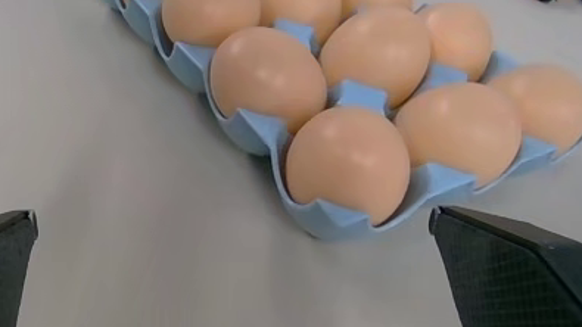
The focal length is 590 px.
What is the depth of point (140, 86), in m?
0.266
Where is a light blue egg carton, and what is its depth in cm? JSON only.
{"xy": [257, 133], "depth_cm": 20.4}
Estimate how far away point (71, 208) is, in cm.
20.2
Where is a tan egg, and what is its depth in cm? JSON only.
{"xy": [349, 161], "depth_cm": 18.2}
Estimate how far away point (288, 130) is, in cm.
20.8
